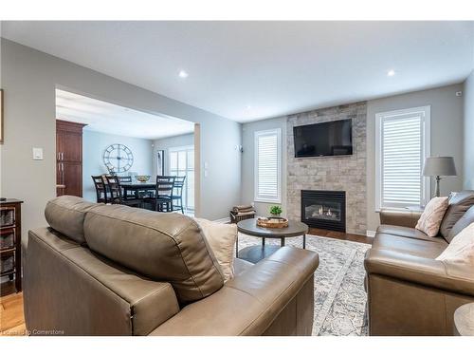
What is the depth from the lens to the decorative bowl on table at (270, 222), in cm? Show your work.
Edges: (256, 222), (288, 223)
Real size across the view ≈ 37.2 cm
Apparent size = sqrt((288 - 256)^2 + (223 - 222)^2) = 32 px
Focal length ≈ 230 px
Depth = focal length * real size / apparent size = 230 * 37.2 / 32 = 267.4 cm
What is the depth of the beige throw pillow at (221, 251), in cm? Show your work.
Edges: (195, 217), (226, 281)
Real size across the view ≈ 34.2 cm
Apparent size = sqrt((226 - 195)^2 + (281 - 217)^2) = 71 px
Depth = focal length * real size / apparent size = 230 * 34.2 / 71 = 110.8 cm
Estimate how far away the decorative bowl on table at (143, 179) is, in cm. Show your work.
Edges: (135, 177), (150, 177)
Real size across the view ≈ 37.4 cm
Apparent size = 150 - 135 = 15 px
Depth = focal length * real size / apparent size = 230 * 37.4 / 15 = 573.5 cm
